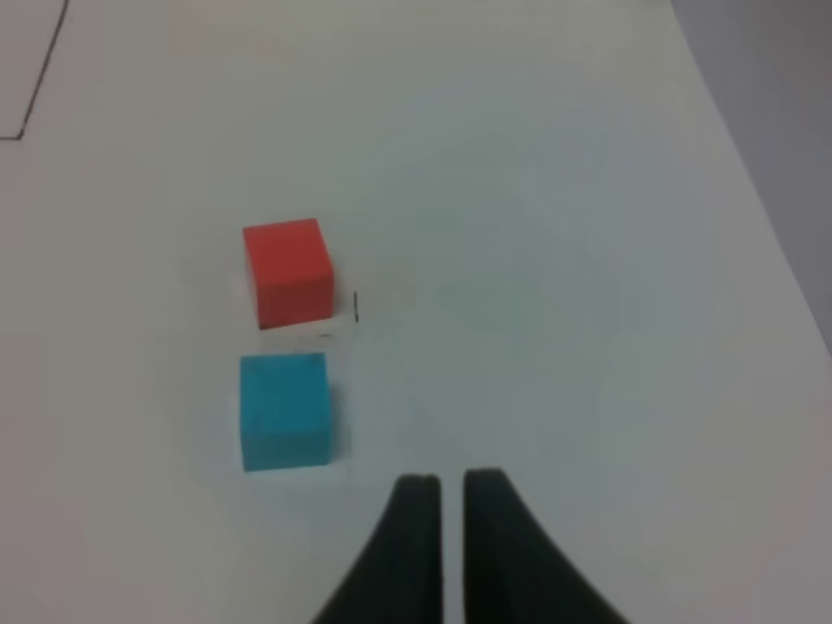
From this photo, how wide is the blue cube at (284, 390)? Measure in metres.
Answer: Around 0.040 metres, I'd say.
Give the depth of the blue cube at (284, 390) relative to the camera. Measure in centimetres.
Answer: Roughly 36.4 centimetres.
